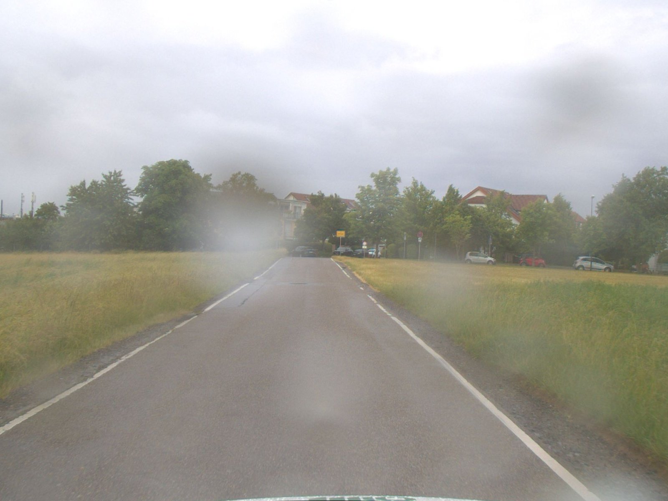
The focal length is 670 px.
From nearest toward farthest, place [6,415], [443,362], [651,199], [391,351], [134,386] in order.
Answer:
[6,415], [134,386], [443,362], [391,351], [651,199]

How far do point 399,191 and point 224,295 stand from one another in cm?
5610

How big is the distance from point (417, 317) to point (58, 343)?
8209mm

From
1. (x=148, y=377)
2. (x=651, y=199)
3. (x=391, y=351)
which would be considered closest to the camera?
(x=148, y=377)

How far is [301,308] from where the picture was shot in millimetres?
16717

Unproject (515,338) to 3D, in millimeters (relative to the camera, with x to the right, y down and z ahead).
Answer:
(2594, 1194, 9653)

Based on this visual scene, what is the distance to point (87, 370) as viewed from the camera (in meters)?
8.48

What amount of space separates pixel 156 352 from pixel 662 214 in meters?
69.6

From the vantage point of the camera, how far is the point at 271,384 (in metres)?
7.55

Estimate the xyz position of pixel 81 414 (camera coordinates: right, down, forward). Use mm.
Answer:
(-2320, 1438, 6178)

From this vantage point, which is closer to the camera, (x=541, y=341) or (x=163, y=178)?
(x=541, y=341)

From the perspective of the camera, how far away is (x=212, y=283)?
67.7ft

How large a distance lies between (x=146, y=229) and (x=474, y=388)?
70.0m

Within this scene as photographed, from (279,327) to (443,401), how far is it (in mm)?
6277

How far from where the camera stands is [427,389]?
7.63 meters

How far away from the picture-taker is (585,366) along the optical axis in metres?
7.65

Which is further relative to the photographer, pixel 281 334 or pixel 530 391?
pixel 281 334

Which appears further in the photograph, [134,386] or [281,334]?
[281,334]

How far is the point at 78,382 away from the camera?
25.8 ft

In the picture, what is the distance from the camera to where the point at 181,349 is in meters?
10.00

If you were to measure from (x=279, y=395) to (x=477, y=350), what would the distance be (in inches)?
168

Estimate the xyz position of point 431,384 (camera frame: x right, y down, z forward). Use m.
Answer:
(1.14, 1.48, 7.86)

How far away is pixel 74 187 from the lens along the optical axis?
237 feet
